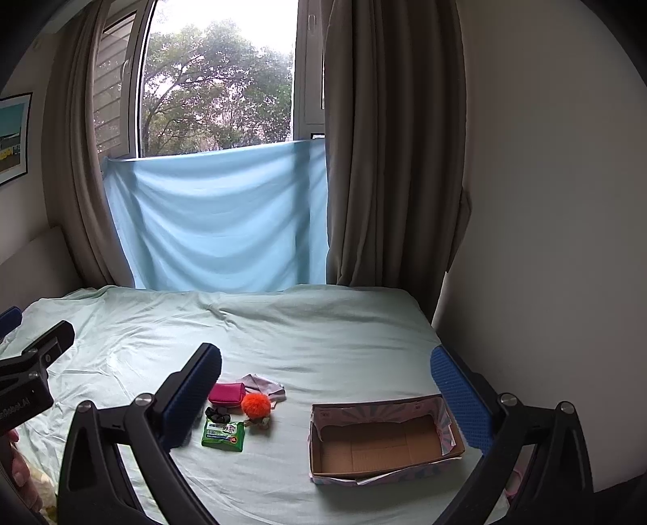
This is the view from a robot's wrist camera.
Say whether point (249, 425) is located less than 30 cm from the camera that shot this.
no
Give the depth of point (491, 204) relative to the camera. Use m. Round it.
0.66 m or so.
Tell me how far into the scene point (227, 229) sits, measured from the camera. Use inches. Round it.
I'd say 42 in.
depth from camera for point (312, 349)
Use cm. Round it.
The depth is 72 cm.
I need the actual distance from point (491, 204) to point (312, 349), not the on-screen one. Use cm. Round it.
Close to 75 cm.
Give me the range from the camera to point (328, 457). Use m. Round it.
It's about 0.42 m away.
